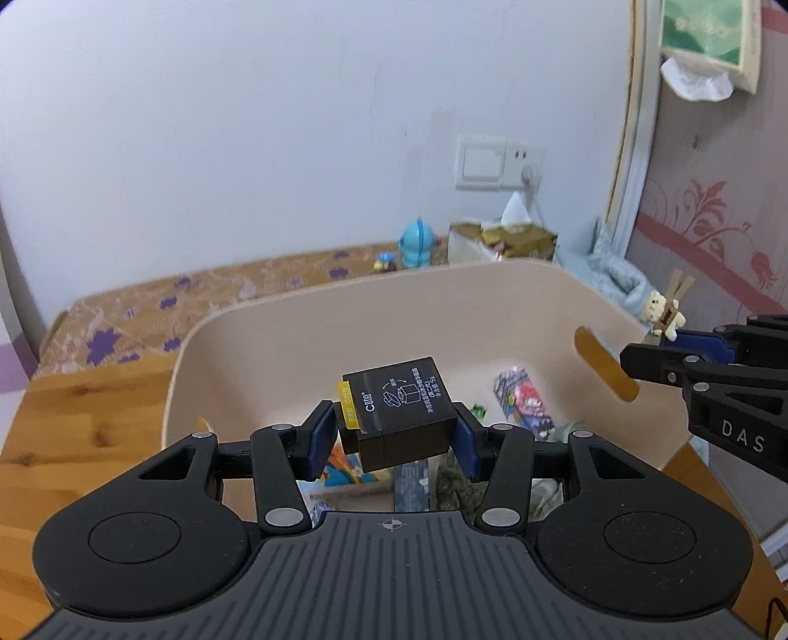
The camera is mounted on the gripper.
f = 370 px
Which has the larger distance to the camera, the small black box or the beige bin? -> beige bin
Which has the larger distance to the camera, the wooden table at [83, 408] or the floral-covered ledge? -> floral-covered ledge
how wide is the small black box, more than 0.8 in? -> Yes.
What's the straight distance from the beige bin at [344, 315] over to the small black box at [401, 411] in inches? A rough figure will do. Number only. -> 6
